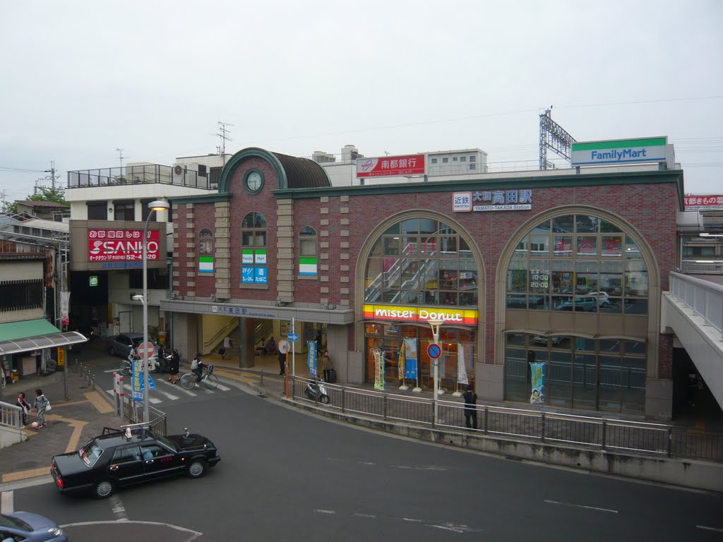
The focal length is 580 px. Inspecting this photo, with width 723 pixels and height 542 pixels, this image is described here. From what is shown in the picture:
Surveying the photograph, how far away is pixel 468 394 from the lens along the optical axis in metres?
19.4

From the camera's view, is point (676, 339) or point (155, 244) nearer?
point (676, 339)

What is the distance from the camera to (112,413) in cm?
2250

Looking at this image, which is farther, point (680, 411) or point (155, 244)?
point (155, 244)

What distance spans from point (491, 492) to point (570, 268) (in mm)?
10783

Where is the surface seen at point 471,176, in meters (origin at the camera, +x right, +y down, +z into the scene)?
(6.92, -5.99, 36.88)

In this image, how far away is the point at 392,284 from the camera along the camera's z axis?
26.2 m

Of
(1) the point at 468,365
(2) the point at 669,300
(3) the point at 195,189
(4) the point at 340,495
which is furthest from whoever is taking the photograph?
(3) the point at 195,189

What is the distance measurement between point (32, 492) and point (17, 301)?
15.5 meters

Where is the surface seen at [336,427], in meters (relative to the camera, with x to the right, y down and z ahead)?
(-0.89, 5.53, 20.69)

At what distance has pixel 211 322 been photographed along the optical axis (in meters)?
34.2

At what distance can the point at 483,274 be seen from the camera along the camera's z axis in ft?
78.7

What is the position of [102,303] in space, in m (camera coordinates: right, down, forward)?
(-17.40, 2.21, 39.31)

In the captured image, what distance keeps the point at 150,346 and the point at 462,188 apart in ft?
44.7

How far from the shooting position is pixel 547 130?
182 ft

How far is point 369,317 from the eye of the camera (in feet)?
87.2

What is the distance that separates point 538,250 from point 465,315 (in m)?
3.93

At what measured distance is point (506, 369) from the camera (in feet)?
77.4

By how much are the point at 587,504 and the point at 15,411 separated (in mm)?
17805

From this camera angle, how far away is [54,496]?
1455 cm

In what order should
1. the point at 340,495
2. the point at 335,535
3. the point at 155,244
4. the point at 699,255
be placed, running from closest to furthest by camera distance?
the point at 335,535
the point at 340,495
the point at 155,244
the point at 699,255

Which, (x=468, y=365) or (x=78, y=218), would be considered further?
(x=78, y=218)

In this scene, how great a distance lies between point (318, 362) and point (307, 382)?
21.8 feet
